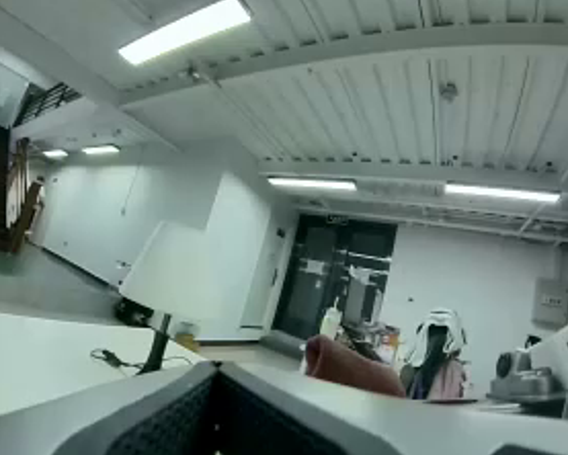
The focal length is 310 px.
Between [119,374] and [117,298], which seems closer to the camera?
[119,374]

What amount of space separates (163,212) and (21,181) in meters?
3.01

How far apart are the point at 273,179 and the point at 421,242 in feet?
8.57

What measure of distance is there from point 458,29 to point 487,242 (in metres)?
3.69

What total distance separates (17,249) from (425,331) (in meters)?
5.32

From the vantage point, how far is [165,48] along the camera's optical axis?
1869 mm

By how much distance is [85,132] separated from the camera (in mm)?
4442

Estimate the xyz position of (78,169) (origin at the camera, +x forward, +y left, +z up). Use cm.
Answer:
(525.9, 409.5, 119.0)

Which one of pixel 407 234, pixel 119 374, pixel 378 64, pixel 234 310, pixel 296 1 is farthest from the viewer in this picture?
pixel 407 234

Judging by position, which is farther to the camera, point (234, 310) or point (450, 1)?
point (234, 310)

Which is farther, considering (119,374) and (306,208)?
(306,208)

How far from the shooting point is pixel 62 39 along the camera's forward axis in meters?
2.35

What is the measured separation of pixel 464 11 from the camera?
1605mm

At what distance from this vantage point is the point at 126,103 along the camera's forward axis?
3162 mm

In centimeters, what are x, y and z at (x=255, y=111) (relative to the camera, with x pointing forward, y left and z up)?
(328.8, 28.8, 128.7)

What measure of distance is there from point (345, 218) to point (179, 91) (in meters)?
3.59

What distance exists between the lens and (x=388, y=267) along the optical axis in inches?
196.35

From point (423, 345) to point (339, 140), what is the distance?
7.993 ft

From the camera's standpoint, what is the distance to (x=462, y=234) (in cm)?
466.5

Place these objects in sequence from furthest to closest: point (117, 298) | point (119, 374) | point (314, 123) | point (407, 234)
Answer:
point (407, 234) → point (117, 298) → point (314, 123) → point (119, 374)

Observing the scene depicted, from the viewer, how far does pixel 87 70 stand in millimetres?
2831

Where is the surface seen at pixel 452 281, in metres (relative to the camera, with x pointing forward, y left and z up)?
(4.573, -2.557, -0.818)

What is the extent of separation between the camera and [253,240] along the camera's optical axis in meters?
4.66
